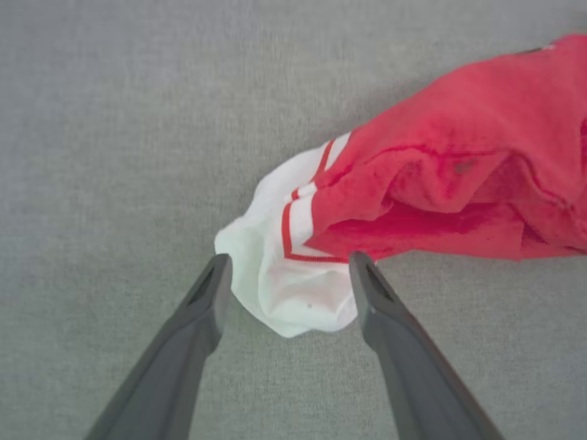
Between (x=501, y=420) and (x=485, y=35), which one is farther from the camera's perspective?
(x=485, y=35)

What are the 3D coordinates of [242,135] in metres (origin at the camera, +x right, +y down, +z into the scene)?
(-0.033, -0.054, 0.191)

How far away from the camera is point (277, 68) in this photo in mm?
202

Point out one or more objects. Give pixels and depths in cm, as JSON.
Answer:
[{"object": "garment", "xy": [487, 165], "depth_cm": 11.3}, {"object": "white sleeve", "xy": [285, 300], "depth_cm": 14.8}]

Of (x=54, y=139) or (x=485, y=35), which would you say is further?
(x=485, y=35)

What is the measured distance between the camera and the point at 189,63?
0.198 meters

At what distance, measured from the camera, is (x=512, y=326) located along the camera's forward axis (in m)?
0.189

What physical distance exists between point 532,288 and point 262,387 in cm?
18.4

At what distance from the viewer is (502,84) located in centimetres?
13.7

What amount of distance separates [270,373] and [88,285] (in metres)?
0.115

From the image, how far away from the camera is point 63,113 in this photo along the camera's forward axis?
0.616 feet

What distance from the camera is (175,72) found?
0.644ft

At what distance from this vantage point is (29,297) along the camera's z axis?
0.165m

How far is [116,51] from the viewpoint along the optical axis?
0.651ft

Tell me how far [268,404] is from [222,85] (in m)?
0.198

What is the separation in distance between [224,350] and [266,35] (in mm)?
209

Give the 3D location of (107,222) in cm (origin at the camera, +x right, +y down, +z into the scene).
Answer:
(-11.0, 0.2, 17.7)

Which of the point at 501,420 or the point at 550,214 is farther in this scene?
the point at 501,420
